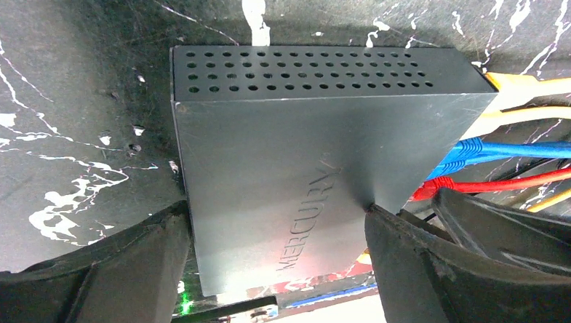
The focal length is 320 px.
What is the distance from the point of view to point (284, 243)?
0.154 m

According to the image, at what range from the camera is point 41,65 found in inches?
3.34

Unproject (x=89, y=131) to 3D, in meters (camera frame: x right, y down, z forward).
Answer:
(-0.067, -0.010, 0.106)

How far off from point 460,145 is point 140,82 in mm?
134

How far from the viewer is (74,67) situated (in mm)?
87

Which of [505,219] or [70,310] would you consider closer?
[70,310]

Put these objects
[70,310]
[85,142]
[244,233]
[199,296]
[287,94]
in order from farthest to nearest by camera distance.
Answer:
[199,296]
[244,233]
[85,142]
[287,94]
[70,310]

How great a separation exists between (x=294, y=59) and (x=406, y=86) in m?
0.034

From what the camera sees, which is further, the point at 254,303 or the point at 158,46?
the point at 254,303

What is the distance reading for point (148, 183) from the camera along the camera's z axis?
135 millimetres

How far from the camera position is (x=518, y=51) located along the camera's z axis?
0.406 ft

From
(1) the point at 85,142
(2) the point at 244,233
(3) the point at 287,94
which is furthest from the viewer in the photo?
(2) the point at 244,233

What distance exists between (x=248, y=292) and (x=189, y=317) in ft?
0.254

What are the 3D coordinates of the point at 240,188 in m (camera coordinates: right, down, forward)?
(-0.016, 0.009, 0.109)

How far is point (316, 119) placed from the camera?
9.0cm

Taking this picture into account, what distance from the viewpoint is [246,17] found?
0.289 feet

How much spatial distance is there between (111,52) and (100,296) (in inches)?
2.50

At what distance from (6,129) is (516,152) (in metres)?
0.217

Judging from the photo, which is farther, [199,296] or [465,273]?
[199,296]

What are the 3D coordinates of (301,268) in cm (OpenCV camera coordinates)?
(1.0, 6.5, 18.9)

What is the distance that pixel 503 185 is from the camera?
0.197 meters

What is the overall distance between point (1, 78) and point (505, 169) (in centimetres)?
25.7

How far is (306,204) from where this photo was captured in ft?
0.421
